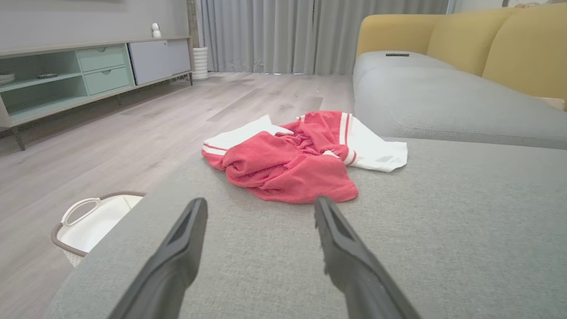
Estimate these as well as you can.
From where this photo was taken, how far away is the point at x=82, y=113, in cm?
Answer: 204.0 cm
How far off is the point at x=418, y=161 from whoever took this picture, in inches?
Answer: 16.2 in
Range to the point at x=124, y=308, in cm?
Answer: 5.5 cm
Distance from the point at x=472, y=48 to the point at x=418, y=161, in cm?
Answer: 173.6 cm
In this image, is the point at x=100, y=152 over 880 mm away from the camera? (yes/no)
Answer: Yes
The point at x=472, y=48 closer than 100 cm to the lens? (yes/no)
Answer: No
